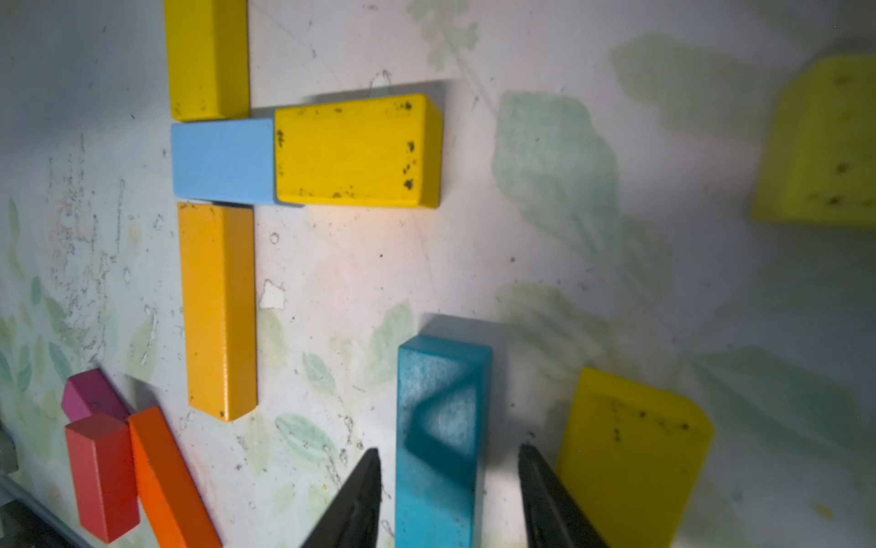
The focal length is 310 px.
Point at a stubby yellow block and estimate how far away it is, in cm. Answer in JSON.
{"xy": [357, 153], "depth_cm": 9.8}
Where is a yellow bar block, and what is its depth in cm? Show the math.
Position in the image: (208, 54)
Endpoints: (167, 60), (247, 58)
Size in the image = √((247 − 167)² + (60 − 58)²) = 80 px
Actual size ≈ 3.2 cm
Depth = focal length × actual size / size in the image = 310 × 3.2 / 80 = 12.4 cm
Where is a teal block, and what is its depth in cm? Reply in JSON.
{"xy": [445, 370], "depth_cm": 9.6}
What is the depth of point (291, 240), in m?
0.13
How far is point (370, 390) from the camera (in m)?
0.13
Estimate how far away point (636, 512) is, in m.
0.08
